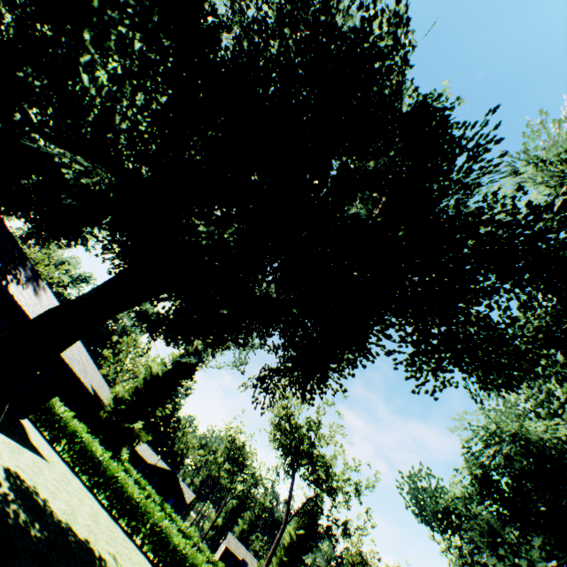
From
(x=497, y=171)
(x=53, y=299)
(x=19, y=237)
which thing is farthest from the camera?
(x=19, y=237)

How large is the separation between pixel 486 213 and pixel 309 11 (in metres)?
12.7

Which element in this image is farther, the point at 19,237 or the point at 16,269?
the point at 19,237

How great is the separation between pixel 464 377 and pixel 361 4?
669 inches

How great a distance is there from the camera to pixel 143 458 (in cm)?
6550

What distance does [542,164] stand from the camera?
1398 centimetres

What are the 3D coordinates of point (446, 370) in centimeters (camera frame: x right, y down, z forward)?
(740, 395, 1283)

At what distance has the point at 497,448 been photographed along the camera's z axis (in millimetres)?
19266

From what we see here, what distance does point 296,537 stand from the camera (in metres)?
39.5

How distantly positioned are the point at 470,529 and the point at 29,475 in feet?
78.3

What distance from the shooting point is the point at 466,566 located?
75.6 feet

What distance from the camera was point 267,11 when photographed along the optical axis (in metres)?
16.6

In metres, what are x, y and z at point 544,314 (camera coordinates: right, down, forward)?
(13.32, 1.61, 14.48)

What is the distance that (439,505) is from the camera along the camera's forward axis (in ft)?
66.6

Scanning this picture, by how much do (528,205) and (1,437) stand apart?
76.9ft

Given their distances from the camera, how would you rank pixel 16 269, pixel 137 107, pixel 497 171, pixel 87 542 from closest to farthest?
pixel 137 107 < pixel 87 542 < pixel 497 171 < pixel 16 269

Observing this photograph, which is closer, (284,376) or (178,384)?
(284,376)

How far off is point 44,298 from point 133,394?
25.9m

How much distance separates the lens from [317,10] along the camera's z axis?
1468 centimetres

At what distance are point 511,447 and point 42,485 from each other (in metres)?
25.6

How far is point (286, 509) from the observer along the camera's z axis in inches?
1256

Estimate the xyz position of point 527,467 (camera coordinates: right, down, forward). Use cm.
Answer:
(1442, 1086, 1675)

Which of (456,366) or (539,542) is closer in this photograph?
(456,366)
